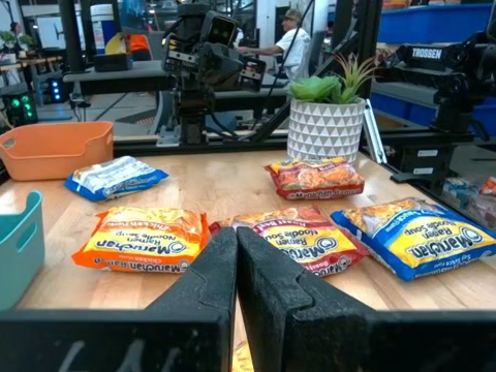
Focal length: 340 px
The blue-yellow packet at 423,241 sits 13 in from the gripper's fingertips.
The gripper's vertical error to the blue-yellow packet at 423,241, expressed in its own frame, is 4 in down.
